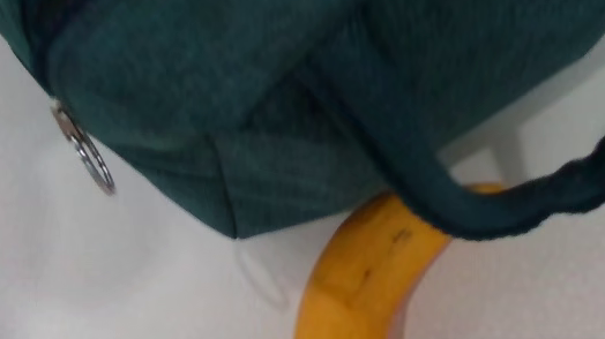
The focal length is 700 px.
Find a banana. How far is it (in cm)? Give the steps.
Location: (360, 284)
Edge pixels: (319, 259), (402, 307)
Apparent span = √((402 − 319)² + (307 − 259)²) = 96 px
Actual span ≈ 3.7 cm
Distance = focal length × actual span / apparent span = 700 × 3.7 / 96 = 27.0 cm
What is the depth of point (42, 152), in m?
0.34
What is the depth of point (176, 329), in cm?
30.5
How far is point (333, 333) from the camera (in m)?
0.26
